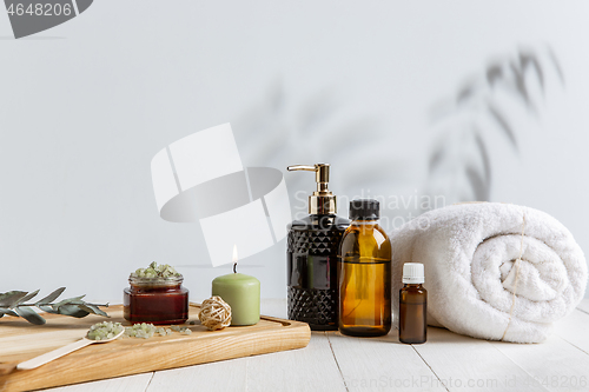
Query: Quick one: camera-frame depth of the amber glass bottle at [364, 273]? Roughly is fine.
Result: About 0.91 m.
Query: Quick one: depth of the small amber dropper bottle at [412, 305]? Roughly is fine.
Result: About 0.87 m.
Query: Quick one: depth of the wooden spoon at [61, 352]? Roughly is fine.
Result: About 0.74 m.
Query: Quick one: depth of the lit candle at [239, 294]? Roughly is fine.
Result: About 0.88 m.
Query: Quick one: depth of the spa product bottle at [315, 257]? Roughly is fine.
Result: About 0.93 m.
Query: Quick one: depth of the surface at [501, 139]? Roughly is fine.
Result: About 1.17 m.
